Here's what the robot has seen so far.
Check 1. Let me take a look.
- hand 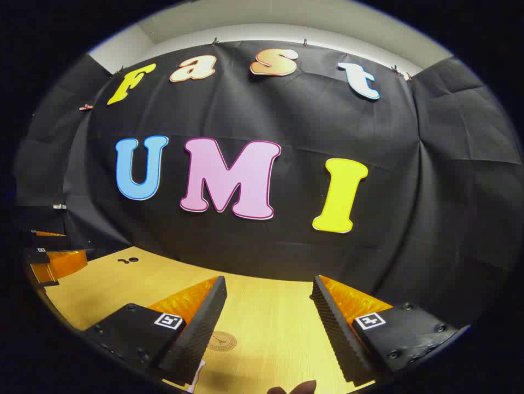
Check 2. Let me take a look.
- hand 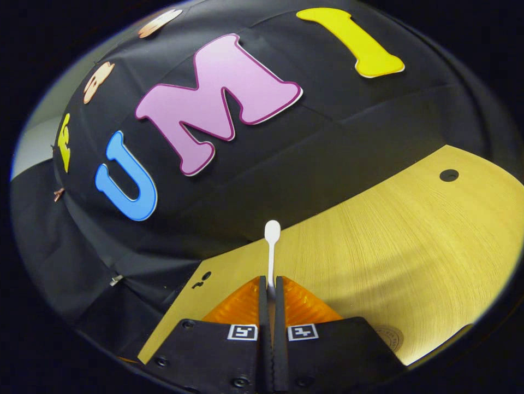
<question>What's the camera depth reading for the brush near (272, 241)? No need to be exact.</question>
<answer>Around 154 millimeters</answer>
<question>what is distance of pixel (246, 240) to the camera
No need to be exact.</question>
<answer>Around 590 millimeters</answer>
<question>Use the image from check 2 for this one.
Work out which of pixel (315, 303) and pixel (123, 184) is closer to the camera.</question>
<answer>Pixel (315, 303)</answer>
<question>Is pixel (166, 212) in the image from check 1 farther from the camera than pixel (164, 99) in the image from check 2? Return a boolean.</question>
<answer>True</answer>
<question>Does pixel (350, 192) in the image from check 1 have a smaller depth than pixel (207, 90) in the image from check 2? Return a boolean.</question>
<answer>False</answer>
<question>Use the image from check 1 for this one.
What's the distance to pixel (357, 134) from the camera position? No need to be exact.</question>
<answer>Around 589 millimeters</answer>
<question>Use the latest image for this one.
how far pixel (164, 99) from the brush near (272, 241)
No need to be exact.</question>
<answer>Around 458 millimeters</answer>
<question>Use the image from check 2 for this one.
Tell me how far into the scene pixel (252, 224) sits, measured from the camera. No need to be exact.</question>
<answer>Around 542 millimeters</answer>
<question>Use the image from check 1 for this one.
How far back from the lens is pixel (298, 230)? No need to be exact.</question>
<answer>Around 651 millimeters</answer>
